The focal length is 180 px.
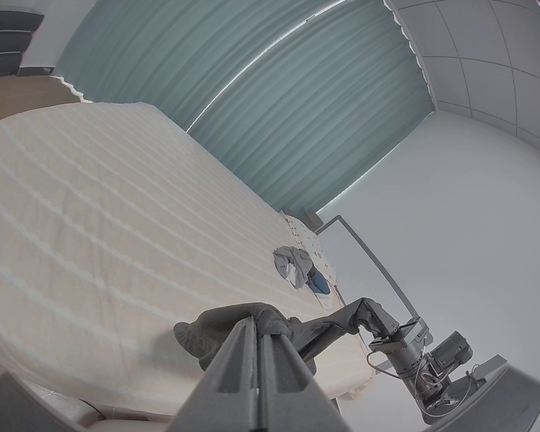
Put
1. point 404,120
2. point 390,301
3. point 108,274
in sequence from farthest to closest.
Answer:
1. point 404,120
2. point 390,301
3. point 108,274

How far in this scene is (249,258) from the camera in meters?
0.69

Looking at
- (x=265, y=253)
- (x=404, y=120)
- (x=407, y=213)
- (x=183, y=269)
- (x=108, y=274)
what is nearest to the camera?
(x=108, y=274)

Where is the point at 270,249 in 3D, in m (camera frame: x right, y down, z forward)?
(0.001, 0.172, 0.931)

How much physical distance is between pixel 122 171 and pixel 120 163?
4.0 cm

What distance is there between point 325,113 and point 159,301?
193.4cm

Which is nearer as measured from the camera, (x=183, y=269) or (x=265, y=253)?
(x=183, y=269)

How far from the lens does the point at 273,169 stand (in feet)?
6.06

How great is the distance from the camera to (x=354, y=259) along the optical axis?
151.4 cm

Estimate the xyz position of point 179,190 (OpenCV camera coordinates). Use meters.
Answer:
(-0.330, -0.097, 0.615)

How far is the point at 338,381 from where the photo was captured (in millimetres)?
542

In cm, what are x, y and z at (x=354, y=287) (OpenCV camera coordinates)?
(70.8, 57.7, 135.3)

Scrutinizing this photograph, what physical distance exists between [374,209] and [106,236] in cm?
198.3

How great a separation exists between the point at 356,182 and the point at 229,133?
5.087 ft

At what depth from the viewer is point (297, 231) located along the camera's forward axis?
1.61m

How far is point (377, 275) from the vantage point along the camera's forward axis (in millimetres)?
1288

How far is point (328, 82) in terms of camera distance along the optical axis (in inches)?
57.67

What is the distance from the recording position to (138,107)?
2.725 ft

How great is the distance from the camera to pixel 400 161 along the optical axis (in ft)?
5.87

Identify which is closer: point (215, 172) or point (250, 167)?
point (215, 172)

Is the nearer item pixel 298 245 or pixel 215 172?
pixel 215 172

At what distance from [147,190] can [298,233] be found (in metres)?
1.30

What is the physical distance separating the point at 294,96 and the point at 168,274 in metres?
1.74
